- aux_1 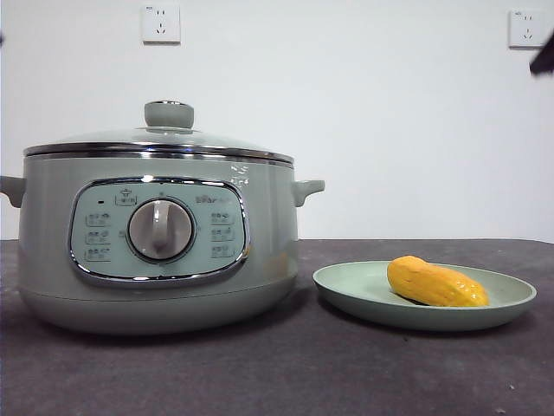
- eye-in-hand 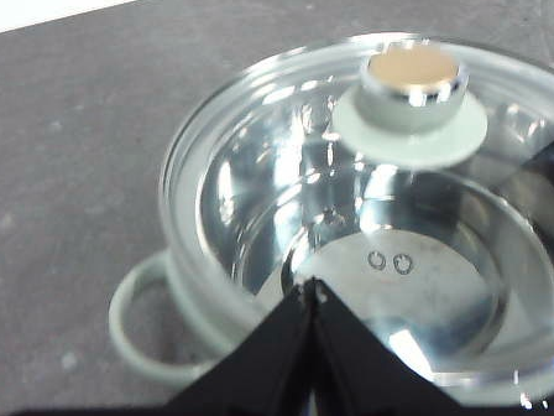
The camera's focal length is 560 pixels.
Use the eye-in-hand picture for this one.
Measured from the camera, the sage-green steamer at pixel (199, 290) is 237 mm away.
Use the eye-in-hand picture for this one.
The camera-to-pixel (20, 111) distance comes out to 582 mm.
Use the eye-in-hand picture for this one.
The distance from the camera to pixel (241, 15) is 699 mm.
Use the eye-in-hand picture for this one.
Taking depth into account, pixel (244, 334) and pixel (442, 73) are 133 mm apart.
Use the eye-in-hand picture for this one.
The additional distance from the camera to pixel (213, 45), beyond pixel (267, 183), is 297 mm.
